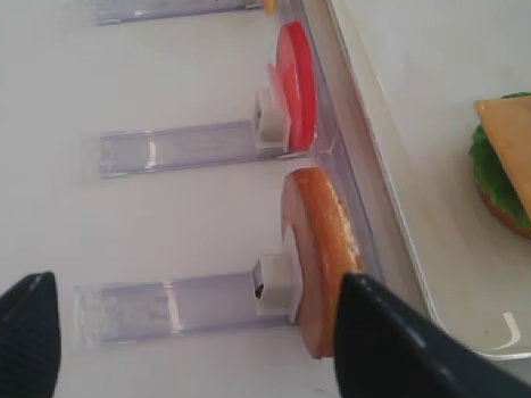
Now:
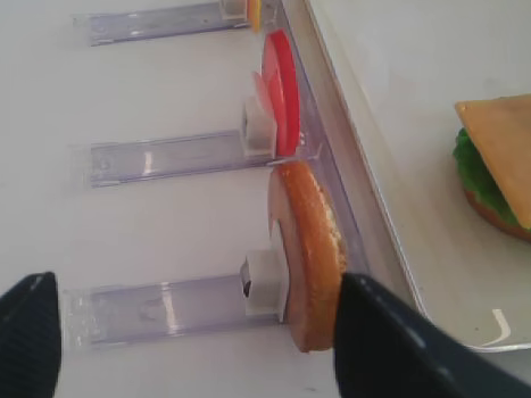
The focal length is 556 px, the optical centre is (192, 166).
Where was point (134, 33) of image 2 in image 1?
[141, 13]
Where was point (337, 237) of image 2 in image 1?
[355, 252]
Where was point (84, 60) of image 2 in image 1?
[91, 42]
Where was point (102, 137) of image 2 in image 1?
[110, 125]
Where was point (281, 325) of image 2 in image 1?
[292, 326]
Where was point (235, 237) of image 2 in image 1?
[246, 233]
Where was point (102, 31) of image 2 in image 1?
[109, 10]
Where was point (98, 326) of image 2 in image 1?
[108, 324]
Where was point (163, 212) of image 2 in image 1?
[172, 205]
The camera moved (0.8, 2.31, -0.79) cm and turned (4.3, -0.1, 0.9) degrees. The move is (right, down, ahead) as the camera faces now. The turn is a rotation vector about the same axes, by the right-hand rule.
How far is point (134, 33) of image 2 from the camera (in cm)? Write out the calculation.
In image 1: (141, 13)
Lens distortion: small
With the camera's turn undone = (141, 13) rotated by (-4.3, 0.1, -0.9) degrees = (141, 58)
Shift in y = 58 - 33 = 25 px
Pixels from centre = 58 - 166 = -108 px
Depth = (focal length · move down - pixels from centre · move ahead) / shift = (556 · 2.31 - (-108) · (-0.79)) / 25 = (1284.36 - 85.32) / 25 = 1199.04 / 25 = 48.0 cm
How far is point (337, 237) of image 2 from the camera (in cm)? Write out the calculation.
In image 1: (355, 252)
Lens distortion: small
With the camera's turn undone = (355, 252) rotated by (-4.3, 0.1, -0.9) degrees = (360, 293)
Shift in y = 293 - 237 = 56 px
Pixels from centre = 293 - 166 = 127 px
Depth = (focal length · move down - pixels from centre · move ahead) / shift = (556 · 2.31 - 127 · (-0.79)) / 56 = (1284.36 - (-100.33)) / 56 = 1384.69 / 56 = 24.7 cm
